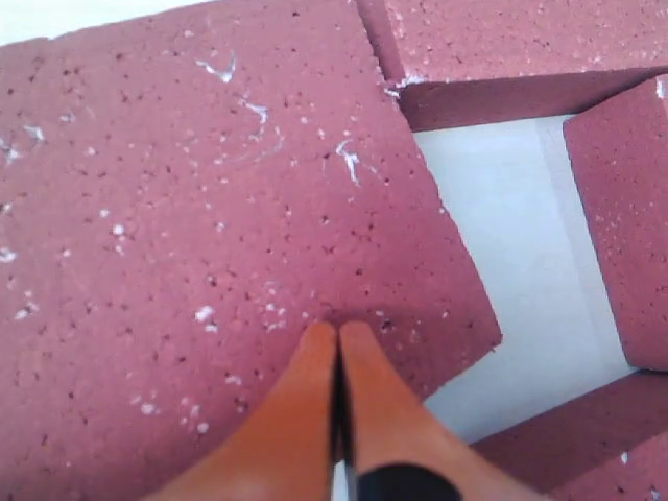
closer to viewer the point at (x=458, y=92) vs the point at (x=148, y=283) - the point at (x=148, y=283)
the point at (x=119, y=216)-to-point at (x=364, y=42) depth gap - 32 mm
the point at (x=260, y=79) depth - 134 mm
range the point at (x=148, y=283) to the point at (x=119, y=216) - 16 mm
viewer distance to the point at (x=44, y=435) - 103 mm
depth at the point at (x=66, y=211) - 112 mm
